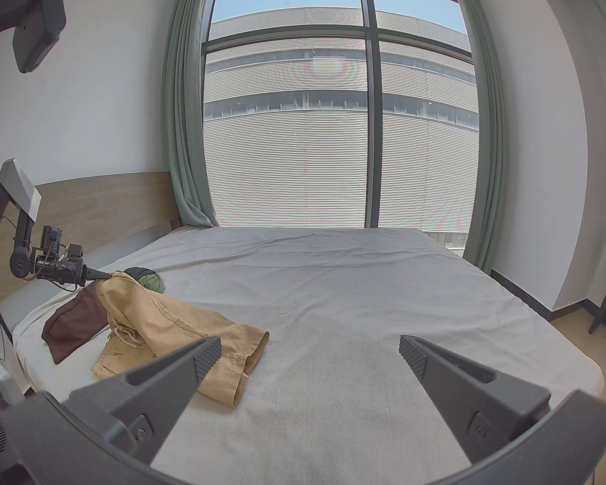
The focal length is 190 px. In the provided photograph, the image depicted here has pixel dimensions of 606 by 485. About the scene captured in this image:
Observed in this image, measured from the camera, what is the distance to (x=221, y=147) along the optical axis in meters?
1.390

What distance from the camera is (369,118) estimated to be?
4.096 ft

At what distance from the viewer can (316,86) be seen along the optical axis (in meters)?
1.240

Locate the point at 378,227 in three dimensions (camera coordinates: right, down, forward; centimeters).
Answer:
(58.1, -11.4, 141.9)

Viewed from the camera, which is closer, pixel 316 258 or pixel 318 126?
pixel 316 258

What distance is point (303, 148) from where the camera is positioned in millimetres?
1392

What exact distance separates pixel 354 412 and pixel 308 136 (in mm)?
1558

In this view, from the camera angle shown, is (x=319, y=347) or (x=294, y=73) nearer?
(x=319, y=347)

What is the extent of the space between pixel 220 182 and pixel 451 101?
199.9 cm

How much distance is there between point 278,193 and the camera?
149.9 centimetres

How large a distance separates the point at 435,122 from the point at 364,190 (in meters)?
0.802

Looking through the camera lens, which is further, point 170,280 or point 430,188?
point 430,188

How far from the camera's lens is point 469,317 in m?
0.426

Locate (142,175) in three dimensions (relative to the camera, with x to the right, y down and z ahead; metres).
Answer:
(-1.130, -0.463, 1.086)

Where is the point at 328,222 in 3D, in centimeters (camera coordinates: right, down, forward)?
(20.4, -16.2, 156.4)

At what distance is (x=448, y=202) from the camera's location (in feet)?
4.319

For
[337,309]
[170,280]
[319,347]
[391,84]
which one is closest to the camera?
[319,347]

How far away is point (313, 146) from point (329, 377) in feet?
4.765

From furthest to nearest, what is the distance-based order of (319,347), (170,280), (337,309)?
(170,280) > (337,309) > (319,347)

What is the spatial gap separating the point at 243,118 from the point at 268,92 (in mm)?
280

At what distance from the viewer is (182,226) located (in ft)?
4.752

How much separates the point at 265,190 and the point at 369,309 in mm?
1241

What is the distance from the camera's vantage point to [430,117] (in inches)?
45.11
